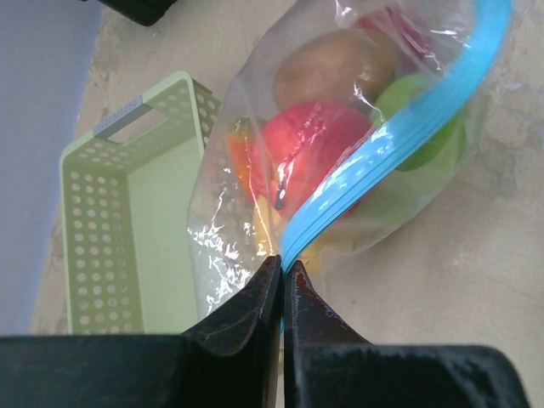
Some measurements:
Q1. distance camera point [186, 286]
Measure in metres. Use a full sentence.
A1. The camera is separated from point [186, 286] by 0.414 m.

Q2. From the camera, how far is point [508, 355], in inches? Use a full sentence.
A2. The camera is separated from point [508, 355] by 9.5 in.

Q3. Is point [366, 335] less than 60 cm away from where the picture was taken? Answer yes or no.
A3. yes

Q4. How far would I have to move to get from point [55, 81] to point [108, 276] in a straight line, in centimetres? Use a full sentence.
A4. The vector from point [55, 81] to point [108, 276] has a length of 34.2 cm.

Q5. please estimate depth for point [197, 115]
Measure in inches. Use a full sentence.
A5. In camera coordinates, point [197, 115] has a depth of 12.9 in.

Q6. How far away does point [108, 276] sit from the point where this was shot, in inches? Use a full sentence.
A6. Point [108, 276] appears at a camera distance of 17.0 in.

